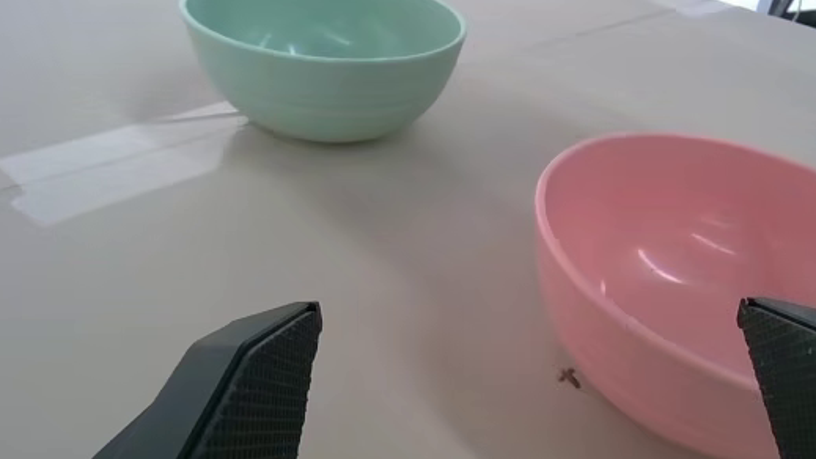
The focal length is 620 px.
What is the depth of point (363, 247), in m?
0.252
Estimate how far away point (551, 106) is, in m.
0.388
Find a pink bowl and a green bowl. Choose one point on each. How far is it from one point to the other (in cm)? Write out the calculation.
Pink bowl: pixel (661, 228), depth ≈ 26.5 cm
Green bowl: pixel (319, 35), depth ≈ 36.1 cm
Gap across the image ≈ 20.8 cm
Depth gap = 36.1 − 26.5 = 9.6 cm
Straight-line distance = √(gap across the image² + depth gap²) = √(20.8² + 9.6²) = 22.9 cm
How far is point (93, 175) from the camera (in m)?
0.270
